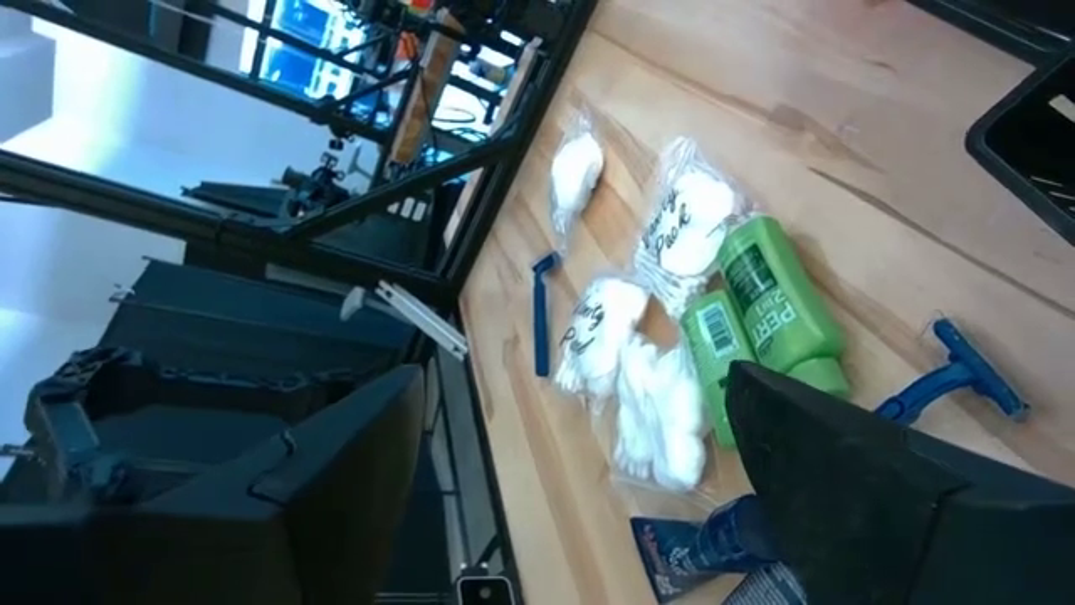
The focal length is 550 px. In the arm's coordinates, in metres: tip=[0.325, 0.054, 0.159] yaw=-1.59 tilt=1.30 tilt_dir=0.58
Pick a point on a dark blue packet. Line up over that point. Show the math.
Dark blue packet: at (689, 552)
Going straight down, the gripper lands at: (1052, 485)
Offset right in the image ≈ -0.132 m
Offset up in the image ≈ -0.007 m
Image right, in the arm's axes = (cos(yaw), sin(yaw)) = (cos(-1.59), sin(-1.59)) = (-0.019, -1.000)
Image up, in the arm's axes = (-sin(yaw), cos(yaw)) = (1.000, -0.019)
Move = offset right * image right + offset up * image up = -0.132 * (-0.019, -1.000) + (-0.007) * (1.000, -0.019) = (-0.004, 0.132) m
Target = tip + move = (0.325, 0.054) + (-0.004, 0.132) = (0.321, 0.186) m
Distance to move = sqrt((-0.004)^2 + 0.132^2) = 0.132 m
Lined up before the move (within 0.02 m)? 0.132 >= 0.02, so no
